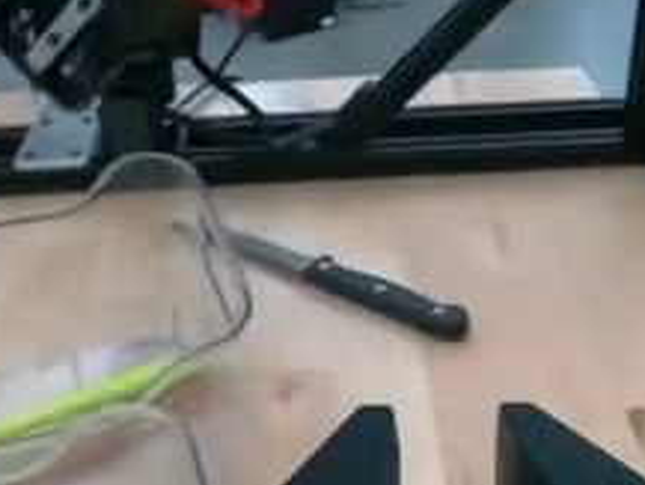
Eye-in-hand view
* **camera proximity point (402,236) vs point (408,22):** Point (402,236).
* **point (616,206) z distance from camera:** 63.2 centimeters.
* **distance camera to point (560,159):** 67.9 centimeters.
* **point (483,307) depth value:** 54.3 centimeters.
* **sensor-to-point (373,275) distance:** 57.6 centimeters.
